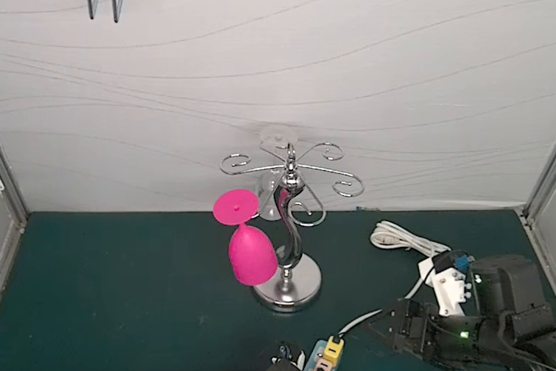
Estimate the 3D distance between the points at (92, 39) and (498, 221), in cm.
93.7
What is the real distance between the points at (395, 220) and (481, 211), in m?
0.200
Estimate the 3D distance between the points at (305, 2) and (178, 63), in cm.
24.9
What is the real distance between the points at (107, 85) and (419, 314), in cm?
73.2
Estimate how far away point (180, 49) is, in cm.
97.2
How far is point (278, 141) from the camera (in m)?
0.971
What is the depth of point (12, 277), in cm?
113.5
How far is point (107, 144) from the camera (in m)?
1.126
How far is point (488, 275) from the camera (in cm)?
59.1
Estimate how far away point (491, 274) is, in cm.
58.9
